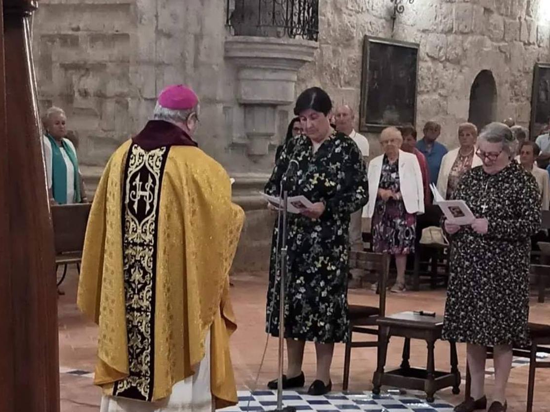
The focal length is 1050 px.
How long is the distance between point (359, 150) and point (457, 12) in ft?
29.3

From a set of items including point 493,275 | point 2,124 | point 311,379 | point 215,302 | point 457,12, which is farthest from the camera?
point 457,12

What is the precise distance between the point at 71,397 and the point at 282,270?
1326 millimetres

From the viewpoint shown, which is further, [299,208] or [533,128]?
[533,128]

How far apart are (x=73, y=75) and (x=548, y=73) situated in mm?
8332

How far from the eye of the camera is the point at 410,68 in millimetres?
12968

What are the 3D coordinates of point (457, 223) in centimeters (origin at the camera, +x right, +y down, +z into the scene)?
(85, 8, 484)

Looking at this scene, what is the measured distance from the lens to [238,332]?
7.33 metres

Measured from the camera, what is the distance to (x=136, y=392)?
13.2 ft

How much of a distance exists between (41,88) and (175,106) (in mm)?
6296

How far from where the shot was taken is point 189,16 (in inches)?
392

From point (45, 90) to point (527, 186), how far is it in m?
6.19

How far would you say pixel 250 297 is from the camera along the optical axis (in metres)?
8.95

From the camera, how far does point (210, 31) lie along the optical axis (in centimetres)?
1011

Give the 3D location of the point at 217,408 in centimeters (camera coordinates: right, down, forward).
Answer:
(-23, 80, 414)

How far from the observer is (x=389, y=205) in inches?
375

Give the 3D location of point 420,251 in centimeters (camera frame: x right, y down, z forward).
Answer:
(143, 45, 1024)

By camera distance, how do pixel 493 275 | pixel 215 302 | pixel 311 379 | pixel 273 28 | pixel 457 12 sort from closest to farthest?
pixel 215 302 → pixel 493 275 → pixel 311 379 → pixel 273 28 → pixel 457 12

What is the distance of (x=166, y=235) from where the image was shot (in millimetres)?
3957

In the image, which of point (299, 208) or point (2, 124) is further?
point (299, 208)

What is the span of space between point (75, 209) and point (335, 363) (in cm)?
185

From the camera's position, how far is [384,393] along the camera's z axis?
224 inches

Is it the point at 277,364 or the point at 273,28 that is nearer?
the point at 277,364
